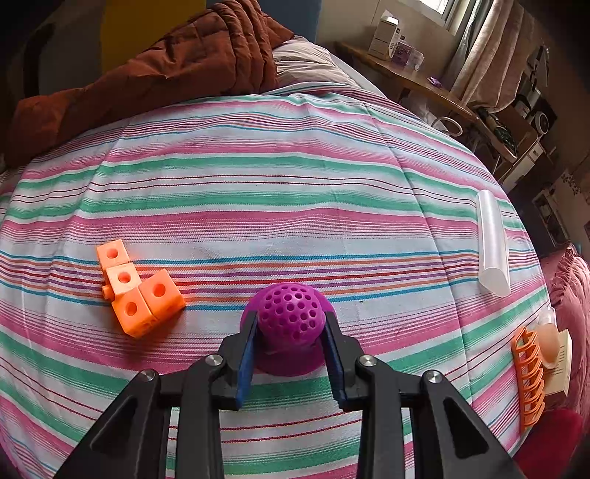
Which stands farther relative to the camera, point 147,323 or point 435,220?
point 435,220

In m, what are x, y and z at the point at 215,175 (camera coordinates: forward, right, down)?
(0.173, -0.061, -0.068)

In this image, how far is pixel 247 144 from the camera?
196mm

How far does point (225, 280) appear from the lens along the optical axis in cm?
13.5

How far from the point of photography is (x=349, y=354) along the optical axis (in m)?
0.082

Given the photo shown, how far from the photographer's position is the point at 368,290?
14.9 cm

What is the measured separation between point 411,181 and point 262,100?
211 mm

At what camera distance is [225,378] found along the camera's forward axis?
7.0 cm

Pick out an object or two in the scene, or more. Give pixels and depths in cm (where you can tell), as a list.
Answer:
- orange clip (529,380)
- clear tube (492,243)
- striped bedspread (295,184): 18.1 cm
- brown quilt (166,63)

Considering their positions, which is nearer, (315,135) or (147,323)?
(147,323)

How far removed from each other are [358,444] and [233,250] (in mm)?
149

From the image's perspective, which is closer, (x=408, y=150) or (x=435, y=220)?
(x=435, y=220)

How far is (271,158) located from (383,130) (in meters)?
0.183

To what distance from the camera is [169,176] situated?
16.5cm

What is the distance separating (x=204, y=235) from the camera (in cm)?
14.7

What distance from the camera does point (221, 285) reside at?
0.133 meters

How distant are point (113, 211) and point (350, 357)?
195mm

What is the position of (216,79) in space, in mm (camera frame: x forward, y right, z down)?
(219, -97, -235)
